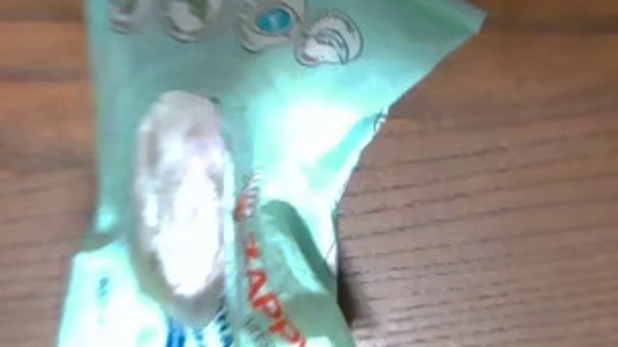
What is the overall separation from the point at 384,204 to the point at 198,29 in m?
0.067

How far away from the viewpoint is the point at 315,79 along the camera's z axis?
124 mm

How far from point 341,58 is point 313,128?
1.5 cm

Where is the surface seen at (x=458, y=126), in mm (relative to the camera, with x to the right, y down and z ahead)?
(36, -11, 160)

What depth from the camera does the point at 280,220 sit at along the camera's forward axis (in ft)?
0.455

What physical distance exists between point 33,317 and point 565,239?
0.137m

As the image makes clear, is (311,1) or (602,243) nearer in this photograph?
(311,1)

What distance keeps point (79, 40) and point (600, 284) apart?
142mm

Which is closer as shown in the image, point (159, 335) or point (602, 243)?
point (159, 335)

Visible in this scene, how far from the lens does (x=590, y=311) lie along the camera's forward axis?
6.75 inches

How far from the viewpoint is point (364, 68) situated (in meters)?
0.124

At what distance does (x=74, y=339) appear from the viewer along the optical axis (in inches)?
5.28

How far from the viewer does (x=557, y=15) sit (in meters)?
0.155

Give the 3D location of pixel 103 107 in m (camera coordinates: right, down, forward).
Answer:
(-0.040, -0.013, 0.130)

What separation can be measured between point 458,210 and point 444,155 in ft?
0.048

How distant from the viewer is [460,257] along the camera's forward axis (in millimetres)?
167

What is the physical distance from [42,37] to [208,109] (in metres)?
0.057

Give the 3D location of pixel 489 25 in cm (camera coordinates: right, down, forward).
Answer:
(4.2, -3.4, 15.5)

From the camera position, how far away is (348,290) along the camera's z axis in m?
0.169

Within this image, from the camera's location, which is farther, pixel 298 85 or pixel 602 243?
pixel 602 243

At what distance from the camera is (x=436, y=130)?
0.160 meters
